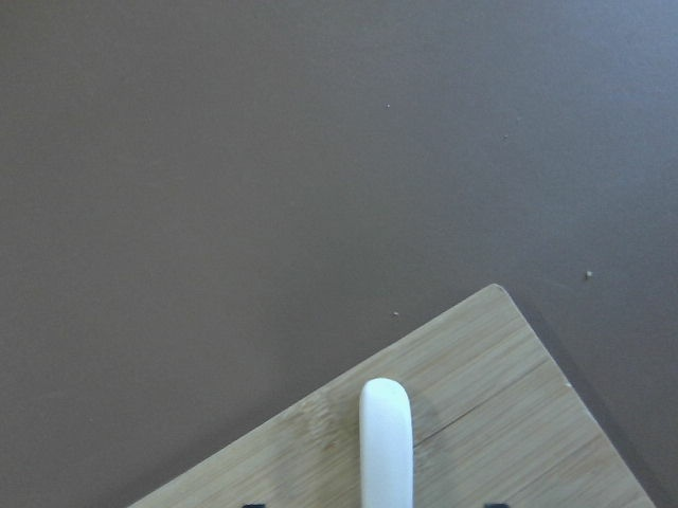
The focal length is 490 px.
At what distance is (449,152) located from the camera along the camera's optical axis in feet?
0.73

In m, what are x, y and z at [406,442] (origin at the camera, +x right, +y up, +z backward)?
(0.022, -0.060, -0.160)

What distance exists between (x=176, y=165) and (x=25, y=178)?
0.213 ft

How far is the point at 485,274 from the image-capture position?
0.21 m

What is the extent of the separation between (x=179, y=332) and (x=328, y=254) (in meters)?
0.07

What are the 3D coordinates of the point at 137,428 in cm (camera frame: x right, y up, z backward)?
(-7.8, -6.6, -18.9)

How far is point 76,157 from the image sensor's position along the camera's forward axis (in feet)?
0.71

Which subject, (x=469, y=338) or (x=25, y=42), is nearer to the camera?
(x=469, y=338)

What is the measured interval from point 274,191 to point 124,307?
0.258 ft

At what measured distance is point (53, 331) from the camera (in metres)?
0.20

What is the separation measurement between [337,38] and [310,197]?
82mm

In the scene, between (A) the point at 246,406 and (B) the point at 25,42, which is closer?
(A) the point at 246,406

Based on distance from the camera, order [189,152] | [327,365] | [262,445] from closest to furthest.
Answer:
[262,445] → [327,365] → [189,152]

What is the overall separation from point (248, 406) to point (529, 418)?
4.12 inches

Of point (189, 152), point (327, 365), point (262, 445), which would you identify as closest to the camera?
point (262, 445)

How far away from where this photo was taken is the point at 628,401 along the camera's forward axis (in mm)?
196

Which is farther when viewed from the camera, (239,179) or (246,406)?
(239,179)

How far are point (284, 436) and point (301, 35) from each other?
181 mm

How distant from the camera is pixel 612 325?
0.670ft

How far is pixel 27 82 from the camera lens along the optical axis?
8.90 inches

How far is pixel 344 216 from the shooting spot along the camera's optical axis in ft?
0.70

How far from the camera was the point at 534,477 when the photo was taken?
17.2 cm

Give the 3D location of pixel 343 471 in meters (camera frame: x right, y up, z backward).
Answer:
(0.001, -0.074, -0.170)
